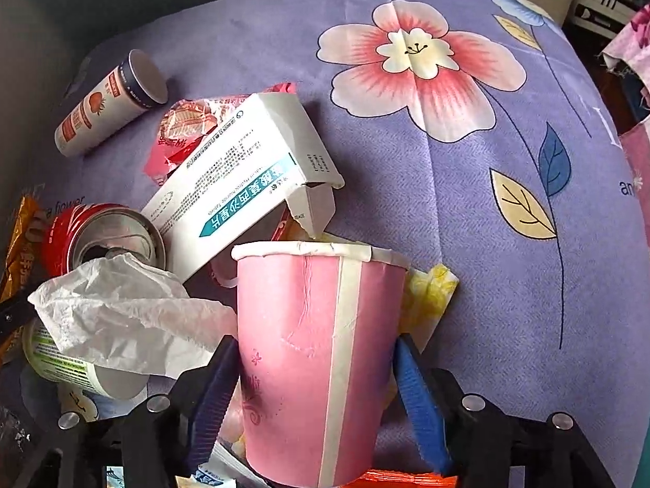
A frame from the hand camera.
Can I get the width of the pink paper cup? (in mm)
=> That'd be about 51 mm.
